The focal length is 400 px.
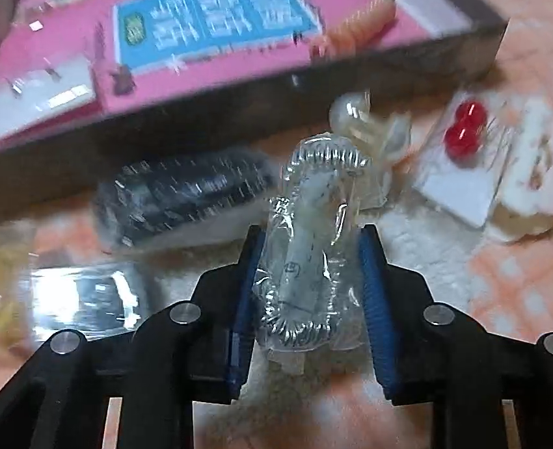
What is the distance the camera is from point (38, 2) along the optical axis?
244mm

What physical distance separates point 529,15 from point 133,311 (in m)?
0.316

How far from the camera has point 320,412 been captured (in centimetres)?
12.9

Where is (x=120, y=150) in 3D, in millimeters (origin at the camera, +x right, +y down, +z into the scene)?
(-63, -27, 150)

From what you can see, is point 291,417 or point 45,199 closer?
point 291,417

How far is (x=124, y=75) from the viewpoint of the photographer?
0.194 m

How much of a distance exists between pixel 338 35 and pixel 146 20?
12.2 cm

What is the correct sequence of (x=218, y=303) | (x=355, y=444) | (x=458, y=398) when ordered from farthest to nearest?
(x=355, y=444) → (x=218, y=303) → (x=458, y=398)

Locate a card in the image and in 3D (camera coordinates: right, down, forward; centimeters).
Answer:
[459,192], at (8.1, -1.2, 16.5)

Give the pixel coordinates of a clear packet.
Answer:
[307,223]

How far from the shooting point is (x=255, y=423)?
0.127 meters

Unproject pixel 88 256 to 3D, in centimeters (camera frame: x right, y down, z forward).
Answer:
(-7.6, 1.6, 15.1)

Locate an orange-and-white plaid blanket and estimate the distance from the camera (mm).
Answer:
(538, 314), 140 mm

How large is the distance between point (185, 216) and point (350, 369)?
7.8 centimetres

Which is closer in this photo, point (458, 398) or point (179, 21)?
point (458, 398)

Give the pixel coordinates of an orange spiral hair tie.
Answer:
(362,28)

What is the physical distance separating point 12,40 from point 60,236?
0.176m

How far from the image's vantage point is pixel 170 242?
0.448 feet

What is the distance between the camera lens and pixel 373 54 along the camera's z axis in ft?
0.494

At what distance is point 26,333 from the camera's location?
0.119m

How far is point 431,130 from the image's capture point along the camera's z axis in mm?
183
